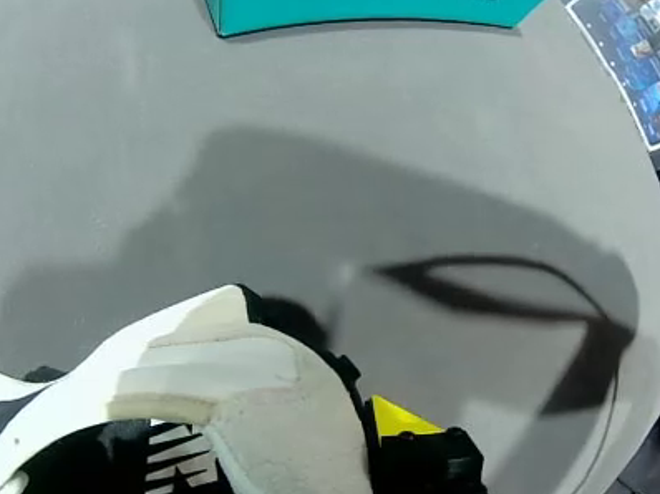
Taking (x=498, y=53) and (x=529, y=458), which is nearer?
(x=529, y=458)

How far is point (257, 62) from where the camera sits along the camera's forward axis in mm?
249

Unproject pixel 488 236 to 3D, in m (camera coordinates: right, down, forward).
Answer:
(0.130, -0.010, 0.269)

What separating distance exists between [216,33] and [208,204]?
155 mm

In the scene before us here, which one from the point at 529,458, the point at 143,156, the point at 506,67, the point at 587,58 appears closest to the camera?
the point at 143,156

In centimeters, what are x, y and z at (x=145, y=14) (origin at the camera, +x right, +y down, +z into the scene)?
(-16.8, -21.3, 23.3)

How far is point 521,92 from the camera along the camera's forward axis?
0.324 meters

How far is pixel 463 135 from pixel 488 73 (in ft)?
0.340

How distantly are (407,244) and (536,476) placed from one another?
0.859 ft

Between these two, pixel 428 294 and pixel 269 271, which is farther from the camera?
pixel 428 294

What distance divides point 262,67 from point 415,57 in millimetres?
143

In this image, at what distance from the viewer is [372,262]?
9.40 inches

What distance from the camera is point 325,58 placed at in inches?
10.40

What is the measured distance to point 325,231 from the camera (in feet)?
0.770

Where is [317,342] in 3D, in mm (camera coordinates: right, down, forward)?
(-8, 61, 219)

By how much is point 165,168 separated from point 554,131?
1.281 ft

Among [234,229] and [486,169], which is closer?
[234,229]

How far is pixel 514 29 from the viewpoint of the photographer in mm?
356

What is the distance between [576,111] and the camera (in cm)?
35.3

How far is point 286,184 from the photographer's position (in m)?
0.234

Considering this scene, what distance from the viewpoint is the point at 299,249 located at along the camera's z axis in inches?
8.96

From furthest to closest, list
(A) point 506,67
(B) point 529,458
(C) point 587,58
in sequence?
1. (C) point 587,58
2. (A) point 506,67
3. (B) point 529,458

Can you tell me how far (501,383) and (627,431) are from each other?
28.2 centimetres
